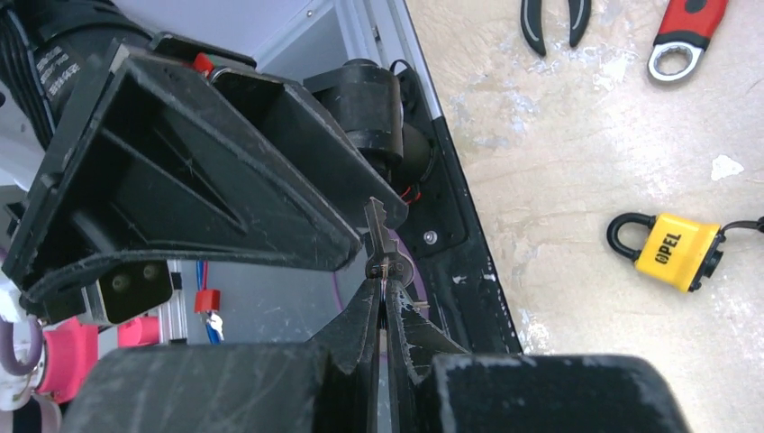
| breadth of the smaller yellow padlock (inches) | 1.7 |
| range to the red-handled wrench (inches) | 10.9 |
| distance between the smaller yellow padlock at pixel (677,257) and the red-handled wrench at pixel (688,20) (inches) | 6.7 |
